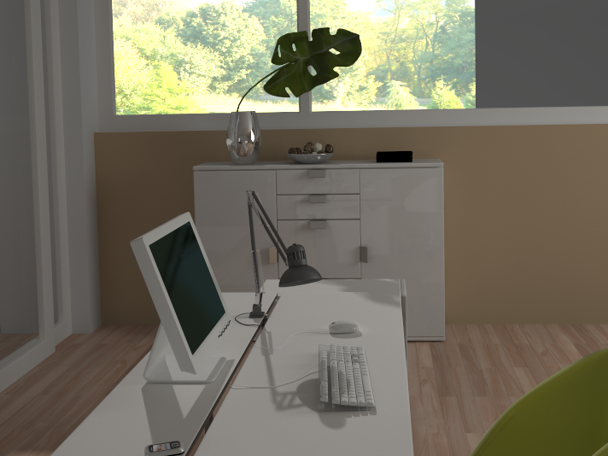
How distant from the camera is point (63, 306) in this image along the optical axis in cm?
494

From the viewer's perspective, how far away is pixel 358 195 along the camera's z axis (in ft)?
14.9

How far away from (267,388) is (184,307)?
313mm

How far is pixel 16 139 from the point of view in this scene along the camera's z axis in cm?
420

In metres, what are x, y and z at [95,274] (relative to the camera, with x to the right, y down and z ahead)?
(-1.38, 0.30, 5.12)

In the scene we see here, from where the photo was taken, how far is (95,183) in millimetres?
5082

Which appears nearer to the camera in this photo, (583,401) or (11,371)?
(583,401)

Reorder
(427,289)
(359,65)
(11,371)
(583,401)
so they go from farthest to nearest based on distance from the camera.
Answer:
(359,65) → (427,289) → (11,371) → (583,401)

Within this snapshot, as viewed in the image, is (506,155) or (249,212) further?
(506,155)

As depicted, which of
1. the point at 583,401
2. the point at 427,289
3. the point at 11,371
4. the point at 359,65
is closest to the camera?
the point at 583,401

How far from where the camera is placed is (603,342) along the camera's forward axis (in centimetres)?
453

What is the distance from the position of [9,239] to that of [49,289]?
55cm

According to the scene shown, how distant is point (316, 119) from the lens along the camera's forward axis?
4955 mm

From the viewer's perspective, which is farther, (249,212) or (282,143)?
(282,143)

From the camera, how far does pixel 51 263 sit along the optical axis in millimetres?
4791

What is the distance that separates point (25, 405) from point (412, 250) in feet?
7.42

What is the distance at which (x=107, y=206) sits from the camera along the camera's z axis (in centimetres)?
511

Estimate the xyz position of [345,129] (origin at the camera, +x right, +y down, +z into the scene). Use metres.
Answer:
(0.27, -0.64, 4.85)

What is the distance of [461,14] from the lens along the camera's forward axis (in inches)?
187

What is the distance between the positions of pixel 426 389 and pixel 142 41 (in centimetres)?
291

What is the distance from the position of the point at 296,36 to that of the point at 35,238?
1.97 meters

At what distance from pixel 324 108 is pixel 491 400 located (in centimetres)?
219

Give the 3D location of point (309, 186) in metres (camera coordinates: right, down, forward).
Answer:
(0.03, -0.25, 4.56)
